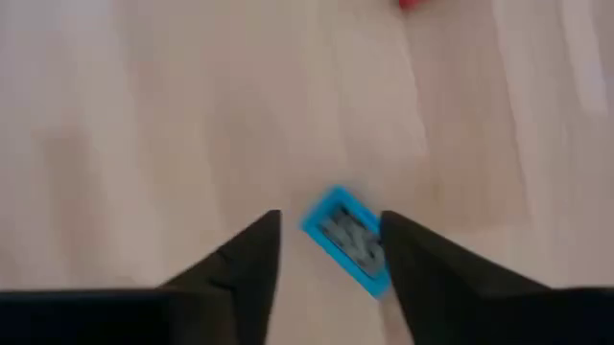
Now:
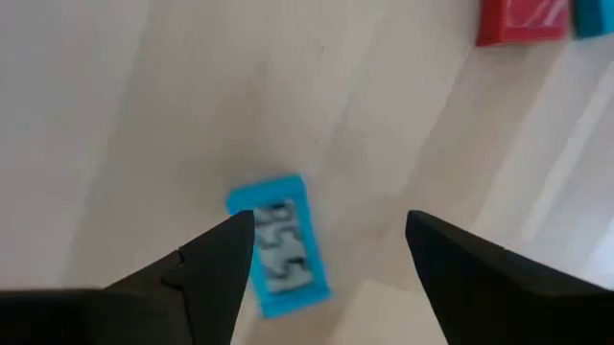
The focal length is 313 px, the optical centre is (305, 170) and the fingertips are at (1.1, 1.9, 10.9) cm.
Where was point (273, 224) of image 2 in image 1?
[340, 225]
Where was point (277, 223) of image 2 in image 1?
[343, 223]
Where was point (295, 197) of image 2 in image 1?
[345, 202]
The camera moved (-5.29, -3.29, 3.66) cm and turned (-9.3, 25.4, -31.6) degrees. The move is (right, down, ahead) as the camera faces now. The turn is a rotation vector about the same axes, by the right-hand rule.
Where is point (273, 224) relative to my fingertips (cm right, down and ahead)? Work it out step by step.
In image 1: (340, 225)
Lens distortion: small
Without the rotation = (340, 225) rotated by (9.3, -25.4, 31.6) degrees = (182, 149)
Shift in x = 182 - 273 = -91 px
Pixels from centre = 182 - 305 = -123 px
Depth = (focal length · move right - pixels from centre · move ahead) / shift = (313 · (-5.29) - (-123) · 3.66) / (-91) = (-1655.77 - (-450.18)) / (-91) = -1205.59 / (-91) = 13.2 cm
Right of the camera = (x - centre x) · depth / focal length = (273 - 305) · 13.2 / 313 = -1.3 cm
Down from the camera = (y - centre y) · depth / focal length = (224 - 170) · 13.2 / 313 = 2.3 cm
Offset = (right, down, depth) - fingertips = (-1.3, 2.3, 13.2) - (1.1, 1.9, 10.9) = (-2.4, 0.4, 2.3) cm
Between the fingers? no
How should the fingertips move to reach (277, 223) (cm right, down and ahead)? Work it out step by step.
In image 1: (343, 223)
Lens distortion: small
Without the rotation = (343, 223) rotated by (9.3, -25.4, 31.6) degrees = (186, 148)
Shift in x = 186 - 277 = -91 px
Pixels from centre = 186 - 305 = -119 px
Depth = (focal length · move right - pixels from centre · move ahead) / shift = (313 · (-5.29) - (-119) · 3.66) / (-91) = (-1655.77 - (-435.54)) / (-91) = -1220.23 / (-91) = 13.4 cm
Right of the camera = (x - centre x) · depth / focal length = (277 - 305) · 13.4 / 313 = -1.2 cm
Down from the camera = (y - centre y) · depth / focal length = (223 - 170) · 13.4 / 313 = 2.3 cm
Offset = (right, down, depth) - fingertips = (-1.2, 2.3, 13.4) - (1.1, 1.9, 10.9) = (-2.3, 0.4, 2.5) cm
Between the fingers? no
